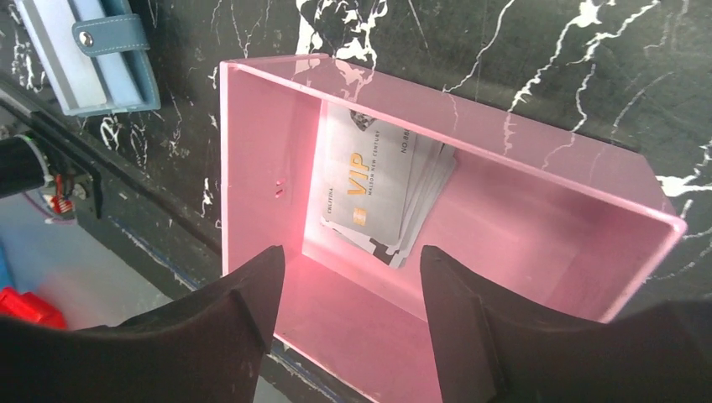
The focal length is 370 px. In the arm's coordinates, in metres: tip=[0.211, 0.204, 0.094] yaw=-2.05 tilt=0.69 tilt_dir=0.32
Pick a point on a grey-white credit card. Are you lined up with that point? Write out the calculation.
Grey-white credit card: at (369, 149)
Where the gripper would land, going straight down: (403, 193)
Offset right in the picture: about -0.020 m
Offset up in the picture: about 0.023 m
Picture right, in the arm's axes = (cos(yaw), sin(yaw)) = (cos(-2.05), sin(-2.05)) = (-0.461, -0.887)
Picture up, in the arm's axes = (-sin(yaw), cos(yaw)) = (0.887, -0.461)
Move = offset right * picture right + offset up * picture up = -0.020 * (-0.461, -0.887) + 0.023 * (0.887, -0.461) = (0.030, 0.007) m
Target = tip + move = (0.211, 0.204) + (0.030, 0.007) = (0.241, 0.211) m
Length of the move = sqrt(0.030^2 + 0.007^2) = 0.031 m
Lined up (within 0.02 m)? 0.031 >= 0.02, so no
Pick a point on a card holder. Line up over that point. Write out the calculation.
Card holder: at (87, 35)
Where the gripper would land, going straight down: (403, 193)
Offset right in the picture: about -0.219 m
Offset up in the picture: about 0.083 m
Picture right, in the arm's axes = (cos(yaw), sin(yaw)) = (cos(-2.05), sin(-2.05)) = (-0.461, -0.887)
Picture up, in the arm's axes = (-sin(yaw), cos(yaw)) = (0.887, -0.461)
Move = offset right * picture right + offset up * picture up = -0.219 * (-0.461, -0.887) + 0.083 * (0.887, -0.461) = (0.175, 0.156) m
Target = tip + move = (0.211, 0.204) + (0.175, 0.156) = (0.386, 0.360) m
Length of the move = sqrt(0.175^2 + 0.156^2) = 0.234 m
Lined up before the move (within 0.02 m)? 0.234 >= 0.02, so no
